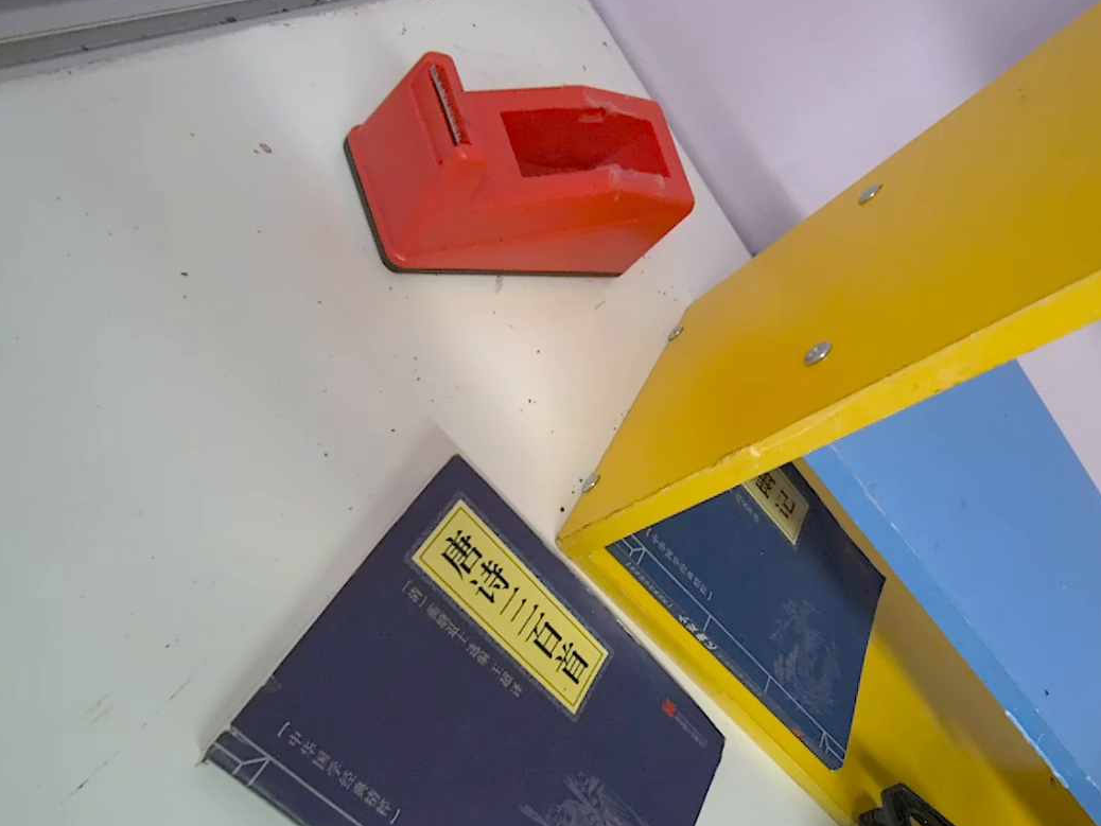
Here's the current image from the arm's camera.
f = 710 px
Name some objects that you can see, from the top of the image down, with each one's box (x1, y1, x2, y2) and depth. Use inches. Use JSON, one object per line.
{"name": "red tape dispenser", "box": [346, 52, 694, 276], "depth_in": 11.3}
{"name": "dark blue book", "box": [610, 468, 885, 769], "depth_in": 15.7}

